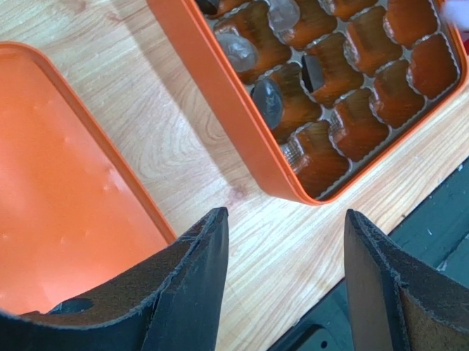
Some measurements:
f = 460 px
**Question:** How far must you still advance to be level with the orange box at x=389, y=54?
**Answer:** 0.206m.

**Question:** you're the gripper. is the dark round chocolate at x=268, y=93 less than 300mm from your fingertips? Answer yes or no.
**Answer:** Yes.

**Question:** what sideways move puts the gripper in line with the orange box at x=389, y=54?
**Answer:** 0.076m to the right.

